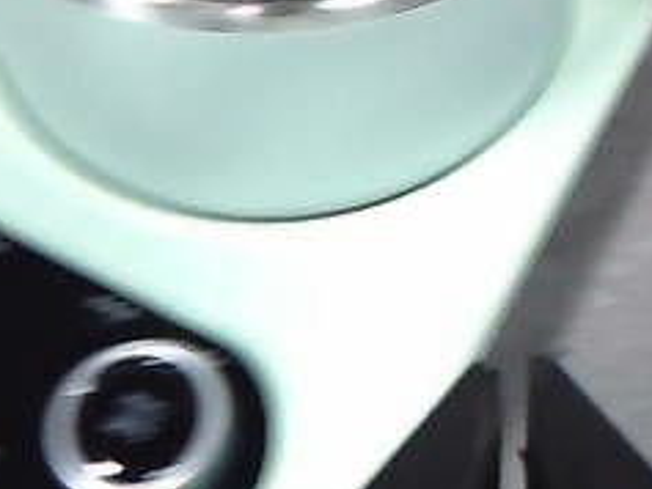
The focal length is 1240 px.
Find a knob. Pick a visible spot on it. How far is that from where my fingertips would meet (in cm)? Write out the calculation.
Where the fingertips would meet: at (516, 403), depth ≈ 12.3 cm
Knob: at (138, 424), depth ≈ 24.9 cm
Forward = object depth - fingertip depth = 24.9 - 12.3 = 12.6 cm
Right of the fingertips ≈ -7.5 cm
Down from the fingertips ≈ 3.4 cm
Total distance = √(forward² + right² + down²) = √(12.6² + (-7.5)² + 3.4²) = 15.1 cm
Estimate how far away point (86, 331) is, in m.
0.27
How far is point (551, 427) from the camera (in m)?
0.10
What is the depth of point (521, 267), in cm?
29.6
